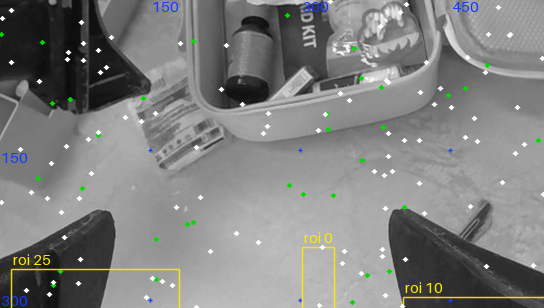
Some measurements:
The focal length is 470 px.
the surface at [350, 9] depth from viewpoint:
45.4 centimetres
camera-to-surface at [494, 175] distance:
42.3 centimetres
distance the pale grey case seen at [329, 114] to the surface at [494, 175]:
15.7 centimetres
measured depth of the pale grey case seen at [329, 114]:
42.8 centimetres
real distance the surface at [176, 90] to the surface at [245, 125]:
13.4 centimetres
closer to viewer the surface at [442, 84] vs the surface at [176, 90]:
the surface at [442, 84]
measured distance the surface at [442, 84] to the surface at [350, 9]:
11.4 centimetres
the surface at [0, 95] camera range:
49.8 centimetres
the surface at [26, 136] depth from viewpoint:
50.9 centimetres
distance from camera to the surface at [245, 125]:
44.3 centimetres
